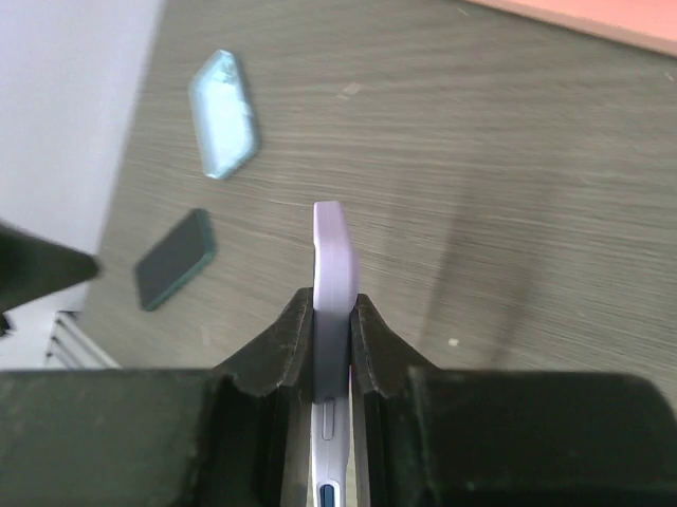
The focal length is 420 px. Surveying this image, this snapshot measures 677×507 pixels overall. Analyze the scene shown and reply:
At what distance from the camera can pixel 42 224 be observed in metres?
0.619

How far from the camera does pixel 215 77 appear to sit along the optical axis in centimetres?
51.5

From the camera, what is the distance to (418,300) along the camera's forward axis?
308 millimetres

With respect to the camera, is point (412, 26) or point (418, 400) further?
point (412, 26)

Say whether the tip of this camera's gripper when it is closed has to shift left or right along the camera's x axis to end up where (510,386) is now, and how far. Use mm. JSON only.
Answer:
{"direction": "right", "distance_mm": 16}

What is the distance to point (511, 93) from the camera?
290mm

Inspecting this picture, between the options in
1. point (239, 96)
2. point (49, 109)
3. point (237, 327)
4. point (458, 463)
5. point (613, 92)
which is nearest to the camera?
point (458, 463)

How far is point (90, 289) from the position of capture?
0.640 meters

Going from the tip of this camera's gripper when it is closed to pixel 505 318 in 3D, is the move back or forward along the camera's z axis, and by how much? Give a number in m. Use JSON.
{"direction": "forward", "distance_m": 0.120}

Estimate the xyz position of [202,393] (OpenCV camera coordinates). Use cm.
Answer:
(-1.2, 1.2, 3.6)

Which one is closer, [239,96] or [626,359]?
[626,359]

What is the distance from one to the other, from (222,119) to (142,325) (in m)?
0.282

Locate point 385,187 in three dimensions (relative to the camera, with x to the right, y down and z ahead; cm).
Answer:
(3.7, -5.4, 34.1)

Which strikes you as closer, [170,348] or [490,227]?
[490,227]

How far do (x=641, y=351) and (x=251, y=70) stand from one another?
0.453 metres

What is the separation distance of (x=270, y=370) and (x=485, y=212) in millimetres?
244

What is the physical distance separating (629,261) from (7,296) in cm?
37.6

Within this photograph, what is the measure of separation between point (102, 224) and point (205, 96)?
0.311m

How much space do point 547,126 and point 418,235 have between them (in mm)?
114

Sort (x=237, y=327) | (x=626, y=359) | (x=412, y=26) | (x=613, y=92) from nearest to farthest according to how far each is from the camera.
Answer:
(x=626, y=359)
(x=613, y=92)
(x=412, y=26)
(x=237, y=327)

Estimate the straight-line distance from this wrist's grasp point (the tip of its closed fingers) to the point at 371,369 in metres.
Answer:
0.071

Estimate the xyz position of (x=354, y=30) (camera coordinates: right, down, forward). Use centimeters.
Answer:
(1.4, -21.1, 38.9)

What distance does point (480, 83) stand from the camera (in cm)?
30.5

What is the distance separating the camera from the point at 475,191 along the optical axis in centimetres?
29.5

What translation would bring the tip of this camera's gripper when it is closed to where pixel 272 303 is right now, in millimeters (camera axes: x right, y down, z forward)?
(-62, 31, 249)

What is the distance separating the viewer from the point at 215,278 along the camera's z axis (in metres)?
0.456

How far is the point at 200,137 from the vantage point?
0.519 m
